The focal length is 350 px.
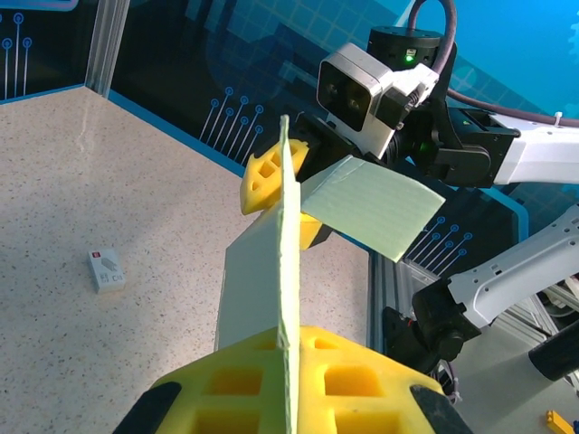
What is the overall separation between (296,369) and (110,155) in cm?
63.4

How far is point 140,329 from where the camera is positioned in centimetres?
40.0

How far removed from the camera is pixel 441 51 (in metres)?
0.277

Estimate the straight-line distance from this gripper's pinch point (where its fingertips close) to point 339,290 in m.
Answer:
0.549

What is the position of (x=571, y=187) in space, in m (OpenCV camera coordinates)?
(0.545, -0.056, 0.673)

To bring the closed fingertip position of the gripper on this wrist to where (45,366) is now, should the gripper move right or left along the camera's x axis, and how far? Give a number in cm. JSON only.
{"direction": "left", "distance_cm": 23.1}

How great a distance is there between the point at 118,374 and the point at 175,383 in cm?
35.2

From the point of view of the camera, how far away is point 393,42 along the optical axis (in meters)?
0.269

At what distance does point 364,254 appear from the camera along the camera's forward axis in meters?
0.761

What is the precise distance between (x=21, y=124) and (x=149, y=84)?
0.943 feet

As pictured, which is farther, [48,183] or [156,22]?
[156,22]

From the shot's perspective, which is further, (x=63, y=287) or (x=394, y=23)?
(x=394, y=23)

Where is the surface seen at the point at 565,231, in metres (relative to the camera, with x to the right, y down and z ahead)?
(0.333, 0.018, 0.419)

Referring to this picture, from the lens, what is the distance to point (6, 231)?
41.0 centimetres

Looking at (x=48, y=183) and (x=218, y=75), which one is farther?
(x=218, y=75)

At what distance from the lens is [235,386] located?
0.232 ft

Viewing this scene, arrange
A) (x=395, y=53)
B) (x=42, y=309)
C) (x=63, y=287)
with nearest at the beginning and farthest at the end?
(x=395, y=53) → (x=42, y=309) → (x=63, y=287)

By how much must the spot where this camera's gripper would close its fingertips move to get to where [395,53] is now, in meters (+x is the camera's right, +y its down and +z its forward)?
(0.081, -0.161, 0.179)

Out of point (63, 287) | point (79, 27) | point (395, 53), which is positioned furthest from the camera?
point (79, 27)

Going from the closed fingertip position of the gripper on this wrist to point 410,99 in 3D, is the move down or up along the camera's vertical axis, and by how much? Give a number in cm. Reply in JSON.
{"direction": "up", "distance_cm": 10.5}

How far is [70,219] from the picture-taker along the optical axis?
466 mm

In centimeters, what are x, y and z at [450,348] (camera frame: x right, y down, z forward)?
(22.2, 18.2, 48.2)

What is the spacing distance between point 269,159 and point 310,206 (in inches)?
2.96

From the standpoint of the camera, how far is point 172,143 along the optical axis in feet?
2.392

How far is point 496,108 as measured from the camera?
0.358 metres

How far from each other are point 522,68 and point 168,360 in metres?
0.700

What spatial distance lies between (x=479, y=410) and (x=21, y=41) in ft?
3.153
